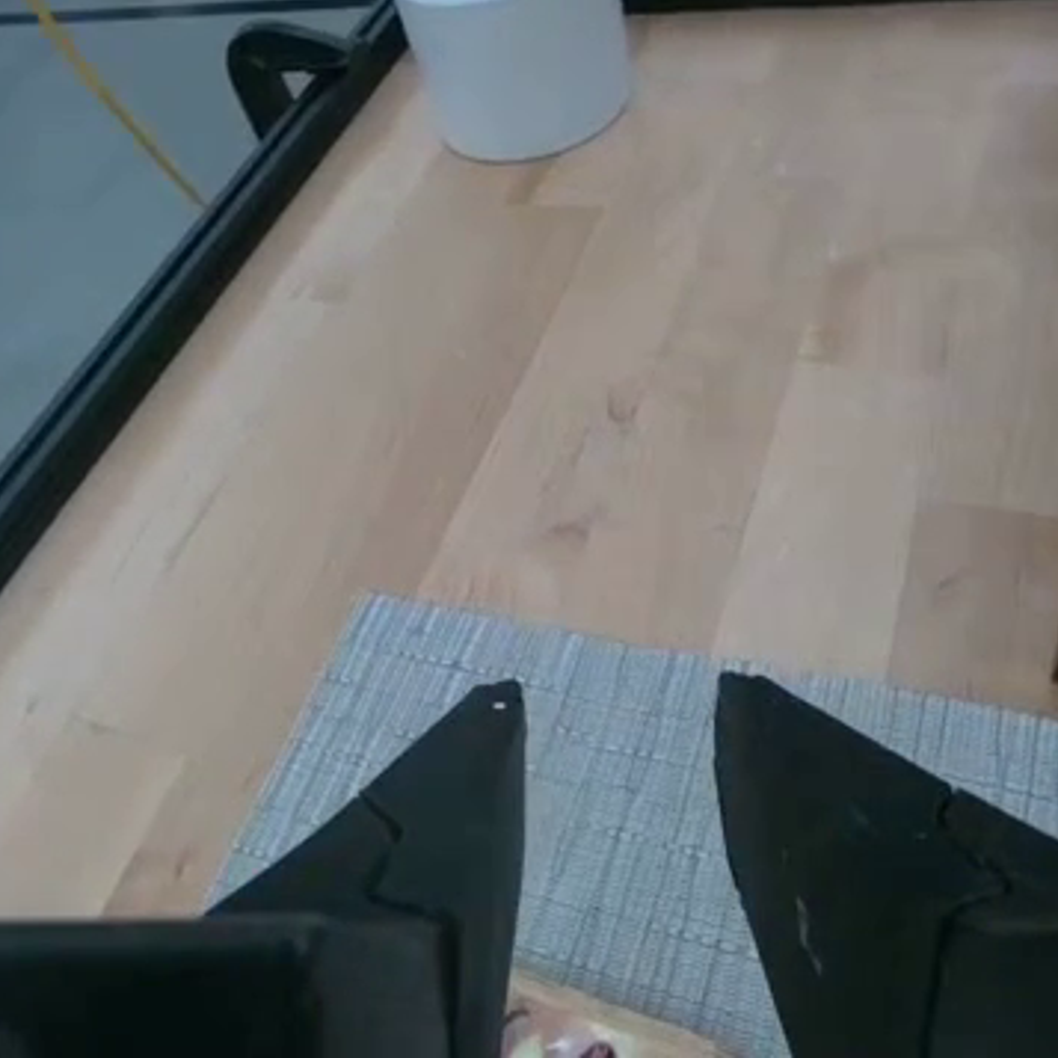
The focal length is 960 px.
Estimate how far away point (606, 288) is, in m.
0.365
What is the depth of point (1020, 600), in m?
0.253
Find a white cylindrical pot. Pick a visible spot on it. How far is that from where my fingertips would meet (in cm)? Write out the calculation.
Where the fingertips would meet: at (609, 702), depth ≈ 11.0 cm
White cylindrical pot: at (523, 51), depth ≈ 38.8 cm
Forward = object depth − fingertip depth = 38.8 − 11.0 = 27.8 cm
Right of the fingertips ≈ -0.9 cm
Down from the fingertips ≈ -21.5 cm
Total distance = √(forward² + right² + down²) = √(27.8² + (-0.9)² + (-21.5)²) = 35.2 cm
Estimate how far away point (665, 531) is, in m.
0.293
